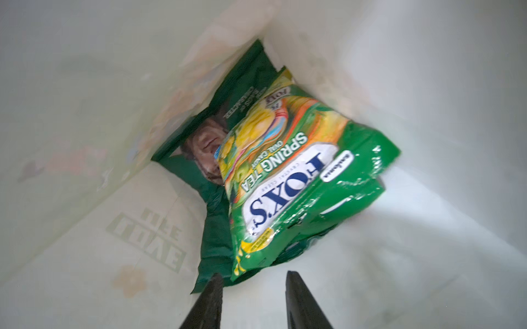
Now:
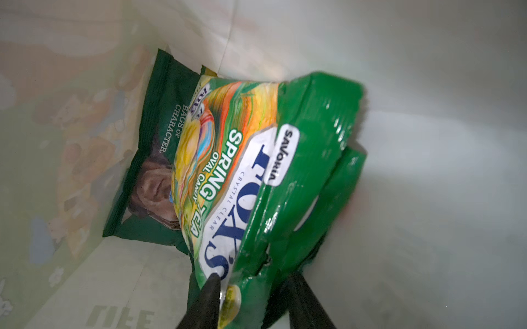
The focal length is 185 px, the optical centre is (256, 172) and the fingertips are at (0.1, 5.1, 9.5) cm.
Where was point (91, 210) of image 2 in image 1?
[157, 139]
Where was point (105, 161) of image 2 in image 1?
[184, 107]
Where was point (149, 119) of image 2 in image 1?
[225, 88]
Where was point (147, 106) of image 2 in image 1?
[228, 78]
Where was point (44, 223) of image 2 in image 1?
[139, 137]
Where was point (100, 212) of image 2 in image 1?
[159, 141]
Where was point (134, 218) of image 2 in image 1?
[182, 157]
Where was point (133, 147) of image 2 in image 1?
[203, 103]
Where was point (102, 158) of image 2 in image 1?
[184, 104]
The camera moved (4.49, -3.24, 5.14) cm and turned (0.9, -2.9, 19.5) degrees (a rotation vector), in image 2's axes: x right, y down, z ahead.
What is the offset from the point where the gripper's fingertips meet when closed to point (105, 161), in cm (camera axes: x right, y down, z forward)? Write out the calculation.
Same point in image 1: (184, 107)
Lens distortion: small
Without the rotation = (184, 107) rotated by (-0.9, 2.9, -19.5) degrees = (178, 137)
Shift in x = 178 − 105 = 73 px
Pixels from centre = 178 − 256 = -78 px
Depth = (focal length × move right − pixels from centre × move ahead) ÷ shift = (185 × 4.49 − (-78) × 5.14) ÷ 73 = (830.65 − (-400.92)) ÷ 73 = 1231.57 ÷ 73 = 16.9 cm
Right of the camera = (x − centre x) × depth ÷ focal length = (105 − 256) × 16.9 ÷ 185 = -13.8 cm
Down from the camera = (y − centre y) × depth ÷ focal length = (161 − 172) × 16.9 ÷ 185 = -1.0 cm
Offset = (right, down, depth) − fingertips = (-13.8, -1.0, 16.9) − (0.1, 5.1, 9.5) = (-13.9, -6.1, 7.4) cm
If I closed now, would that point be between the fingertips? no
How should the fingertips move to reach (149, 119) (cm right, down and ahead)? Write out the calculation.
Same point in image 1: (225, 88)
Lens distortion: small
Without the rotation = (225, 88) rotated by (-0.9, 2.9, -19.5) degrees = (209, 106)
Shift in x = 209 − 149 = 60 px
Pixels from centre = 209 − 256 = -47 px
Depth = (focal length × move right − pixels from centre × move ahead) ÷ shift = (185 × 4.49 − (-47) × 5.14) ÷ 60 = (830.65 − (-241.58)) ÷ 60 = 1072.23 ÷ 60 = 17.9 cm
Right of the camera ≈ -10.4 cm
Down from the camera ≈ -4.8 cm
Offset = (right, down, depth) − fingertips = (-10.4, -4.8, 17.9) − (0.1, 5.1, 9.5) = (-10.5, -9.9, 8.4) cm
If I closed now, would that point be between the fingertips? no
